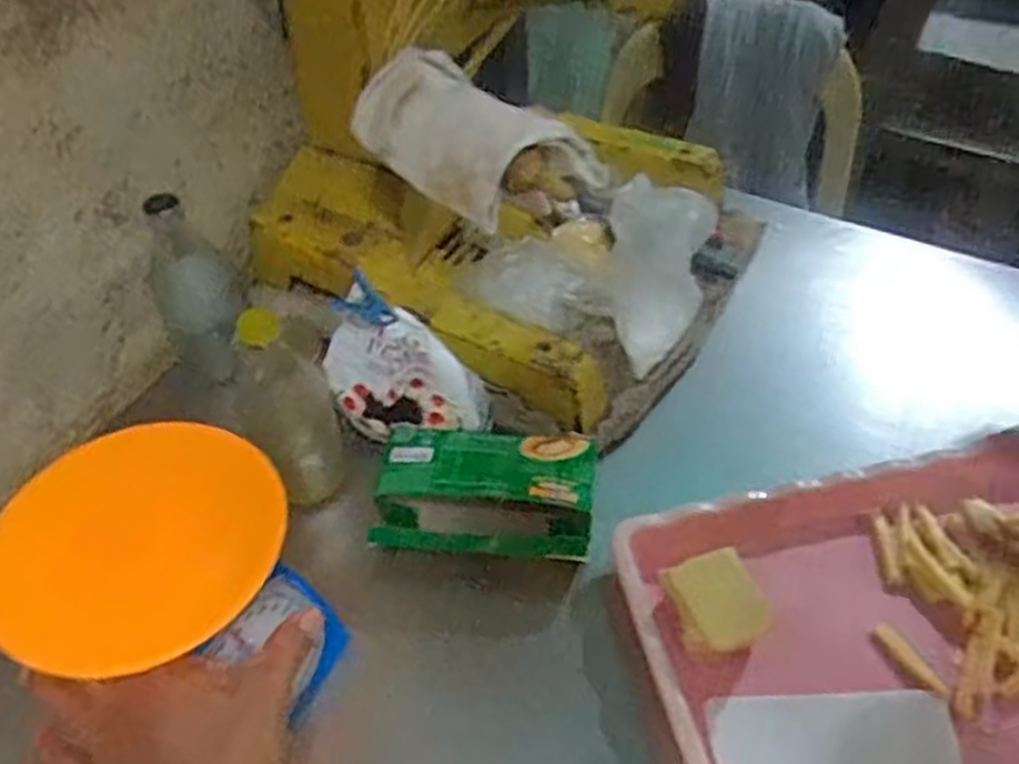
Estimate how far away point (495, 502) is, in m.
0.607
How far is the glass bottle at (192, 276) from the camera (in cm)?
71.1
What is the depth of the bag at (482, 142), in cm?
57.2
